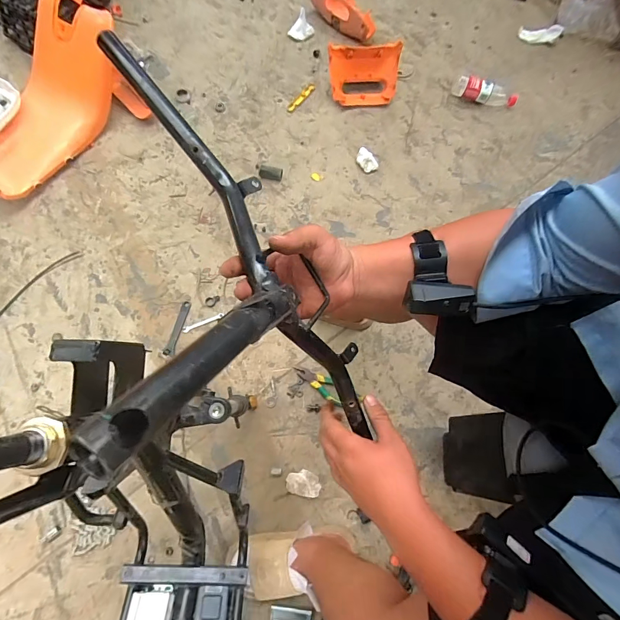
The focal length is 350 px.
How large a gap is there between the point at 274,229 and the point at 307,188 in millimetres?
186

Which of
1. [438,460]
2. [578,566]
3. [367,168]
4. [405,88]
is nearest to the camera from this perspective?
[578,566]

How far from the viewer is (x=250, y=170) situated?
3.775 feet

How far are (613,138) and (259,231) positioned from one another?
48.86 inches

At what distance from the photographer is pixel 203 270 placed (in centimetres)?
102.1

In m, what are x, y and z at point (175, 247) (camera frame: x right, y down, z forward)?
(-0.400, -0.187, 1.038)

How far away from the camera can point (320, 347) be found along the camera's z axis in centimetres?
37.0

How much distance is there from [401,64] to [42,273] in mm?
1424

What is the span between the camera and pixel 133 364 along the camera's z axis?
420 mm

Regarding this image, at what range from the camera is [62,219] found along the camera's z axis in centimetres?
105.7

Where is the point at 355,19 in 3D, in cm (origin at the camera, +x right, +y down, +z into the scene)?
(16.6, -105.4, 126.2)

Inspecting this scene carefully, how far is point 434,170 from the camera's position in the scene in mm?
1142

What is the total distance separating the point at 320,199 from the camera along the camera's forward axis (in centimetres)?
109.5

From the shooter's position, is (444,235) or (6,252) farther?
(6,252)

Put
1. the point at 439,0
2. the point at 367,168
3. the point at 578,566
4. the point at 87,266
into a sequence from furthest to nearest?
the point at 439,0 → the point at 367,168 → the point at 87,266 → the point at 578,566

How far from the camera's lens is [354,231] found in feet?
3.50

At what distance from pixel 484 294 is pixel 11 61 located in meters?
1.75

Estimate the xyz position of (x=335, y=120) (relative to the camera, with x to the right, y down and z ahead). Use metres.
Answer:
(0.088, -0.651, 1.198)

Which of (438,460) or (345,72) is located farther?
(345,72)

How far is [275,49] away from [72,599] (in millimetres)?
1726

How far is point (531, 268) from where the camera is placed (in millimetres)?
364

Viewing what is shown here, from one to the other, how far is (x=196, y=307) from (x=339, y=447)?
0.70 meters

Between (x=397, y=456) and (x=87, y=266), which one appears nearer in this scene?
(x=397, y=456)
